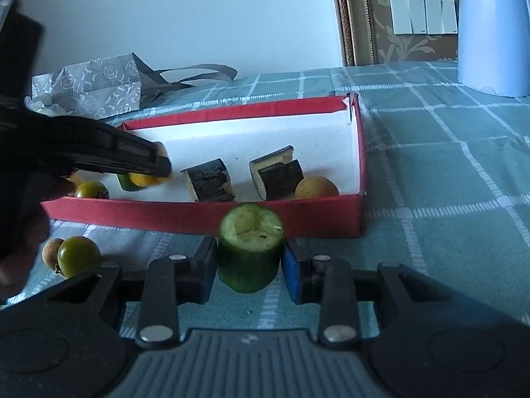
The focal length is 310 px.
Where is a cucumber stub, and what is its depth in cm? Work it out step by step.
Position in the image: (251, 230)
Edges: (246, 293), (254, 204)
Size in the image = sqrt((254 - 246)^2 + (293 - 204)^2) = 89 px
Real size ≈ 4.0 cm
Distance from the camera = focal length * real size / size in the image = 310 * 4.0 / 89 = 13.9 cm
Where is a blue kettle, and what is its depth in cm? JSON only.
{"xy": [500, 54], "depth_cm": 33.8}
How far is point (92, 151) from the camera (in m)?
0.156
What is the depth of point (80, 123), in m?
0.153
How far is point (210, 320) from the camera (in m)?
0.159
